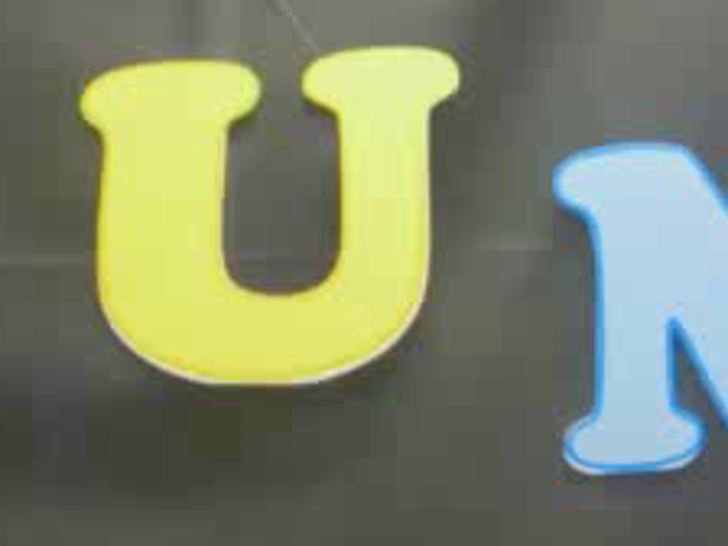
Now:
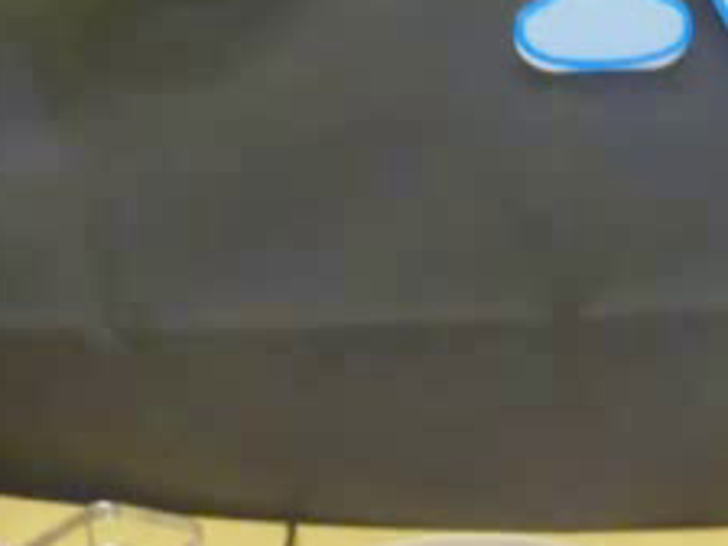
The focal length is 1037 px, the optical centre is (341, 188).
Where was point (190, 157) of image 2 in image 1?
[304, 534]
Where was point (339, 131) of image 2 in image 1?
[427, 516]
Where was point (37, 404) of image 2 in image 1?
out of view
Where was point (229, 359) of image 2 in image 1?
out of view
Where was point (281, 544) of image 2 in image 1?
out of view
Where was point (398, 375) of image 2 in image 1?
out of view
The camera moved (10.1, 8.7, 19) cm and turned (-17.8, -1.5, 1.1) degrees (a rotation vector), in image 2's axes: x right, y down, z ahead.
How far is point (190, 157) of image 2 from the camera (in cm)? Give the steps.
In image 1: (304, 534)
Lens distortion: too large to triangulate
Depth ≈ 72.1 cm
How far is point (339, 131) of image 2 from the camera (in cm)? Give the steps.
In image 1: (427, 516)
Lens distortion: too large to triangulate
Depth ≈ 70.3 cm
